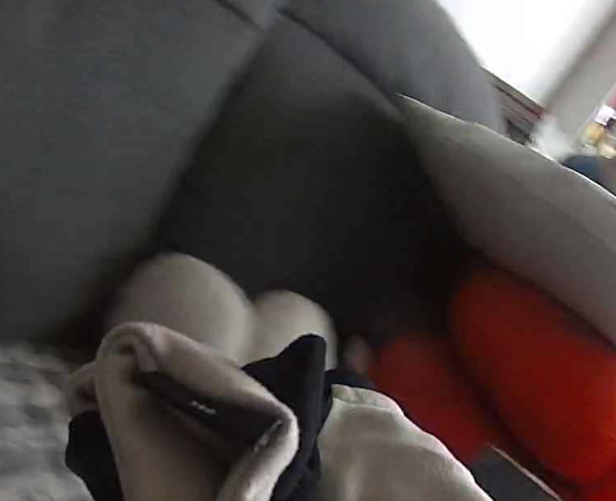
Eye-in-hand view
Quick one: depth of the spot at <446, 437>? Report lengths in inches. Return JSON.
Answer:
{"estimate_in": 19.9}
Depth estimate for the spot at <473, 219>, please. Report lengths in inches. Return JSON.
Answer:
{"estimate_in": 23.1}
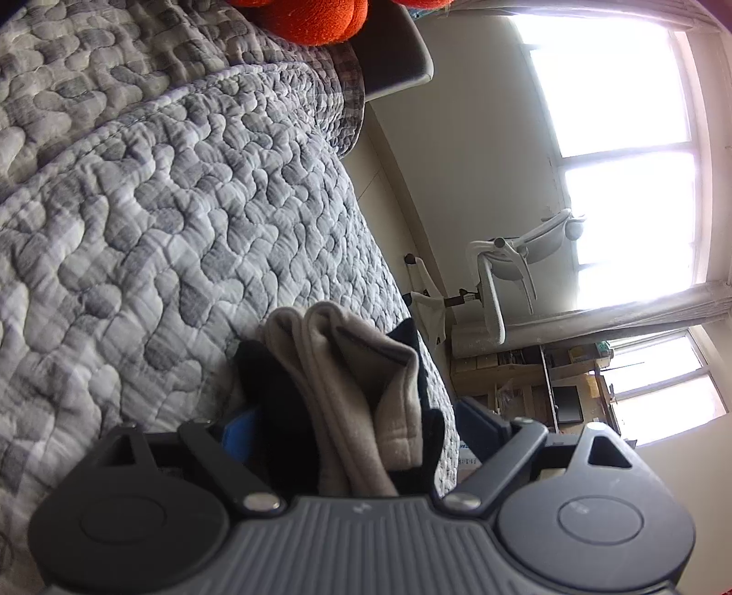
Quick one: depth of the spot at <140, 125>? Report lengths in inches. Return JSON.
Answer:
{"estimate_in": 4.6}
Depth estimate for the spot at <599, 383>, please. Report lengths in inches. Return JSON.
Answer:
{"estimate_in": 85.3}
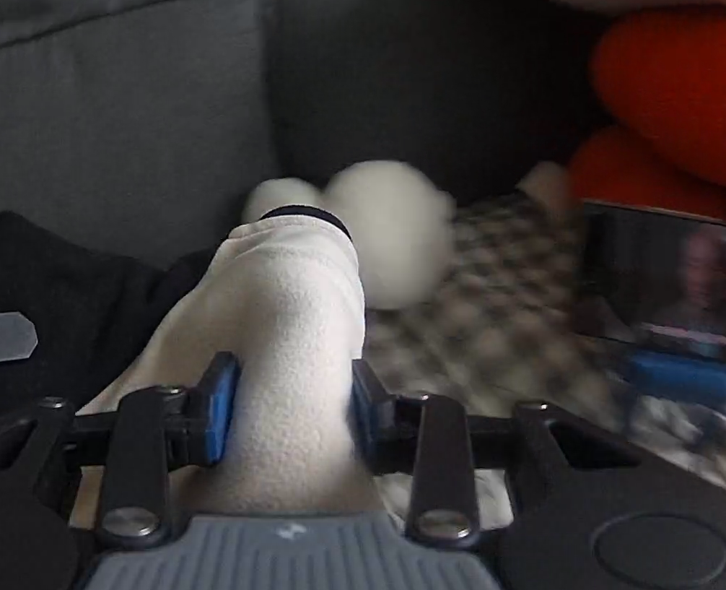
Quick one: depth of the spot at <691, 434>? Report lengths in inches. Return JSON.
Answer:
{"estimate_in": 10.5}
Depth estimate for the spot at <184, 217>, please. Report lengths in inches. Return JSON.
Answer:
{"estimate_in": 17.3}
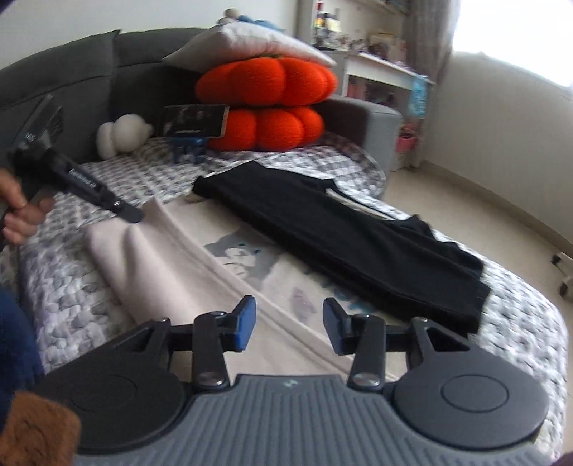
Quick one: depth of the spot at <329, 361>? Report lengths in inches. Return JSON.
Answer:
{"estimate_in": 6.1}
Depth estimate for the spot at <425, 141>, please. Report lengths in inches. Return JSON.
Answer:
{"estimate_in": 69.4}
